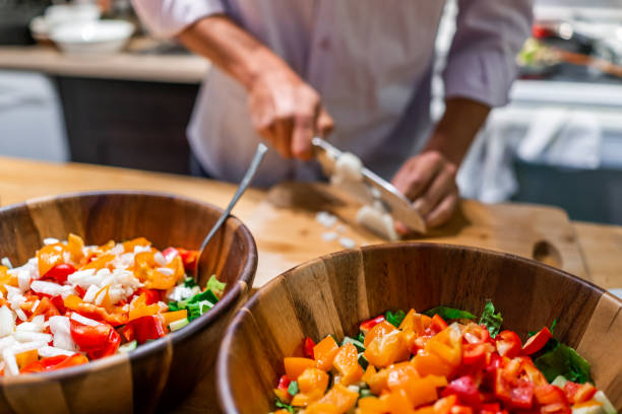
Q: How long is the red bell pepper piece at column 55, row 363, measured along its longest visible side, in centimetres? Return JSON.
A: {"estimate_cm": 5.0}
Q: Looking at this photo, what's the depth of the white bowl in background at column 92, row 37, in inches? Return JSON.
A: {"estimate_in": 68.1}
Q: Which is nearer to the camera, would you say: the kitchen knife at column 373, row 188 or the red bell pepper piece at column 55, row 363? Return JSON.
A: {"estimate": "red bell pepper piece"}
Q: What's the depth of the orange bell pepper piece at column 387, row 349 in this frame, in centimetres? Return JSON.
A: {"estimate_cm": 61.5}
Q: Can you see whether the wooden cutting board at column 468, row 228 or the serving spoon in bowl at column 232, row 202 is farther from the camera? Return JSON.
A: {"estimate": "wooden cutting board"}
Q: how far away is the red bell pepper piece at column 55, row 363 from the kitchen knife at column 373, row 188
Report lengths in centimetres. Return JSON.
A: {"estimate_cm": 41.7}
